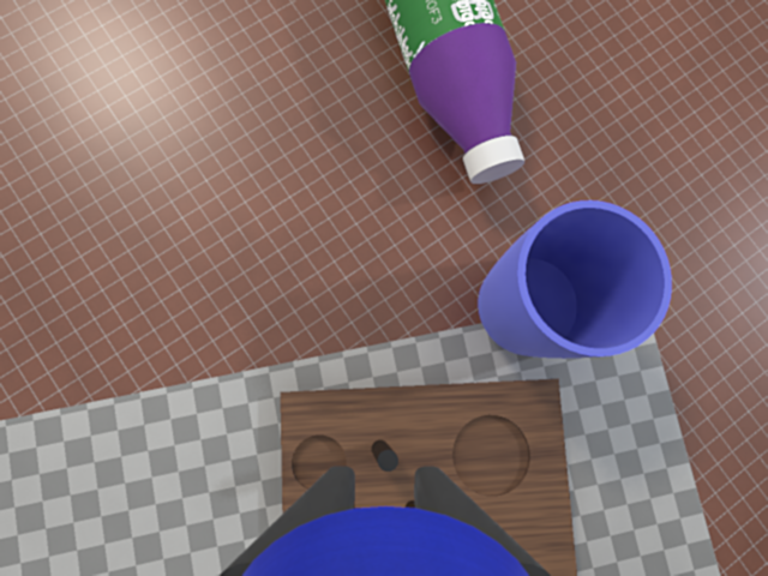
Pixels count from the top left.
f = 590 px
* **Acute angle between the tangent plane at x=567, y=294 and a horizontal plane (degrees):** 1
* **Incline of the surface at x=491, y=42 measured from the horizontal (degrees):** 20
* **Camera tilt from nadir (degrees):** 10
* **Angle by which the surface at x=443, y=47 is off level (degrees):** 32
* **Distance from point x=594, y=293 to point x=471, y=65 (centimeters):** 13
